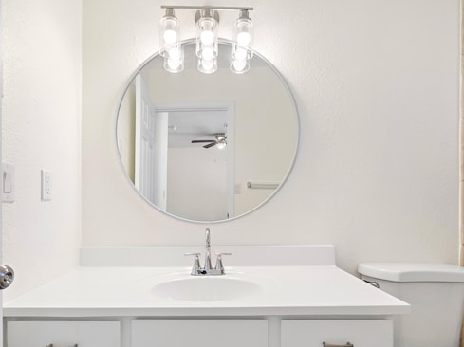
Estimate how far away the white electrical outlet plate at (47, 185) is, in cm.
117.5
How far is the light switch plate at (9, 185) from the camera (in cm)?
95.4
